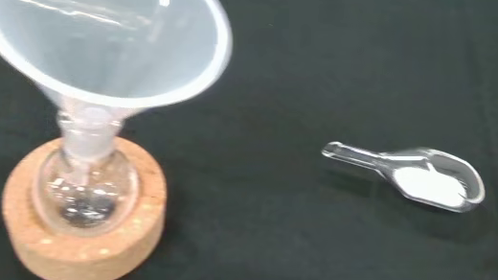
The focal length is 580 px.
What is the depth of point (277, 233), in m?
0.345
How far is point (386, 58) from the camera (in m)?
0.467
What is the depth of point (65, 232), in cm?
27.8
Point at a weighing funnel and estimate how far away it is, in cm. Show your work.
Pixel: (419, 177)
Edge pixels: (327, 145), (485, 193)
Size in pixels = sqrt((485 - 327)^2 + (193 - 145)^2) = 165 px
Real size ≈ 10.6 cm
Distance from the camera = focal length * real size / size in pixels = 580 * 10.6 / 165 = 37.3 cm
